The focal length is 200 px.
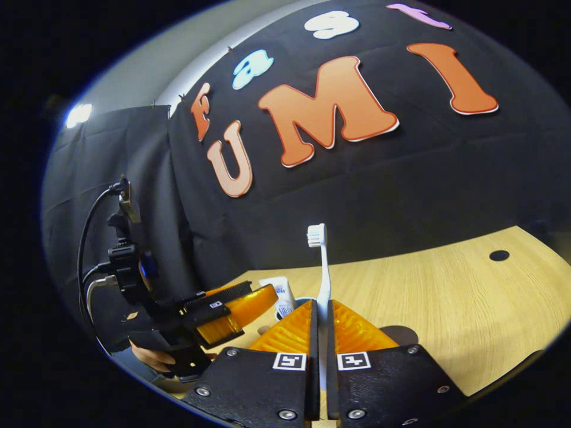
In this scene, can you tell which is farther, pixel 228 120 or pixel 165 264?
pixel 165 264

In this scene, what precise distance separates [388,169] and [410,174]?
57 millimetres

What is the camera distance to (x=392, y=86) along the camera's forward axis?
0.314 m

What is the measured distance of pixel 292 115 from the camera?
508mm

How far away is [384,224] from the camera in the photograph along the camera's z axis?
0.478m

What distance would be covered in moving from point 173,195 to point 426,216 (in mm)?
1135

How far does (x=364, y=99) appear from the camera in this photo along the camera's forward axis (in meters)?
0.371

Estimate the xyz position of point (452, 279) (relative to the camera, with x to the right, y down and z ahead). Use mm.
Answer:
(338, 154, 259)

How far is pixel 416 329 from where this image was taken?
0.647 ft

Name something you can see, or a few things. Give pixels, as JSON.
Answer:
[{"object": "desktop", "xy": [472, 308]}, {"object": "toothbrush", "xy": [325, 288]}, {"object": "toothpaste", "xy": [283, 292]}]

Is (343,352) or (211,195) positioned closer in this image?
(343,352)

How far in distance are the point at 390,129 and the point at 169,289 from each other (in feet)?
3.771

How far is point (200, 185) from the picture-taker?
89.7cm

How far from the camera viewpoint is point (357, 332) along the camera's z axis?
82 millimetres

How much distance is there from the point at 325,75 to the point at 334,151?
0.268 metres

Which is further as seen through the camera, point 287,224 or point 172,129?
point 172,129

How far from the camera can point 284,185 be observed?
61.9 centimetres

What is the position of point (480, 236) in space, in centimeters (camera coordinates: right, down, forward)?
(52.1, 6.7, 31.1)
